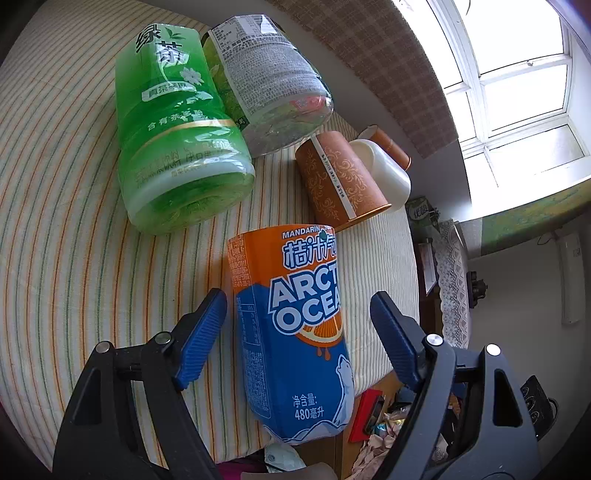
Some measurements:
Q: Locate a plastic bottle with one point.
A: (270, 85)
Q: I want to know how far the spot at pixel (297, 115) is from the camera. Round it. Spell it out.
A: Thirteen centimetres
